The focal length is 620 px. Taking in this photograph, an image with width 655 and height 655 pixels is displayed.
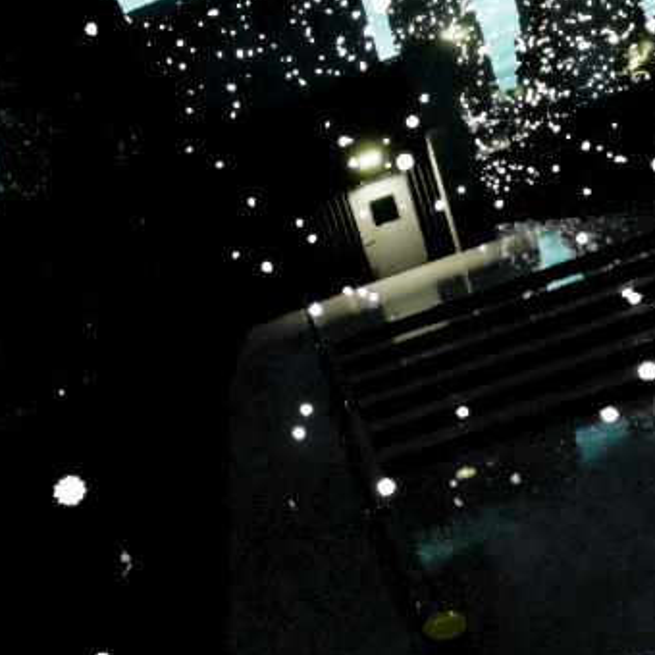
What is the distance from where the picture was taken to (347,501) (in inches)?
250

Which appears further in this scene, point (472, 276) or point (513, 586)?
point (472, 276)

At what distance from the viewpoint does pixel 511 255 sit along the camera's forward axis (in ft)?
42.8

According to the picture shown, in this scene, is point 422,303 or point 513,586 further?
point 422,303

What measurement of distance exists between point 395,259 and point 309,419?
9.36 meters

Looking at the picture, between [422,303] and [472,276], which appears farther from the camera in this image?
[472,276]

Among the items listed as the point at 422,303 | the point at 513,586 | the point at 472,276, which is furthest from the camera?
the point at 472,276

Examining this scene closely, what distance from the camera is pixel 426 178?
1657 centimetres

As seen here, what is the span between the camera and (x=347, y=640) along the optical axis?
4752mm

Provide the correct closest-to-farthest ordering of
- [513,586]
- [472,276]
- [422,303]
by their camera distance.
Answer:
[513,586] → [422,303] → [472,276]

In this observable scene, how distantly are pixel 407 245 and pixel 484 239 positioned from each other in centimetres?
194

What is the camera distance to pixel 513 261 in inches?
481

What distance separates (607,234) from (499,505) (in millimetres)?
6861

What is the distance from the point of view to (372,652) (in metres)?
4.59

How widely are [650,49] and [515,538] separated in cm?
8585

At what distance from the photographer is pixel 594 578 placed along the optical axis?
4932 mm

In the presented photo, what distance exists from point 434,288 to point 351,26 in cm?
2314

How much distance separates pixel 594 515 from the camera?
19.0 ft

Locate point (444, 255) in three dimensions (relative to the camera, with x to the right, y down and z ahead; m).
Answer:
(3.00, -1.82, 16.85)

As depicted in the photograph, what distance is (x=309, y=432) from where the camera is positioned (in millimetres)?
7855

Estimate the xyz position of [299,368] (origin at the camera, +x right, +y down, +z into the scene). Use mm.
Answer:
(-463, 684, 9700)

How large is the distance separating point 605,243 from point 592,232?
72.6 inches

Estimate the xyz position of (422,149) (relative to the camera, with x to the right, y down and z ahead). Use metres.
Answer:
(2.34, -4.43, 16.47)
